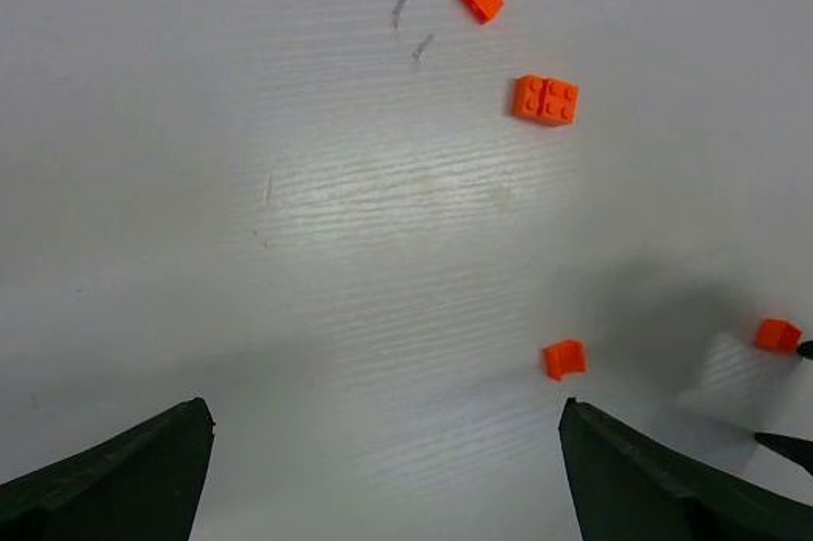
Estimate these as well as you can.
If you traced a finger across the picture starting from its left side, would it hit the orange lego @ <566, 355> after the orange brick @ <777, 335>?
No
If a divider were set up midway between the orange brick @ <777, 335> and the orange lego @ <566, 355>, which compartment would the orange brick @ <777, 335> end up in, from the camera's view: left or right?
Right
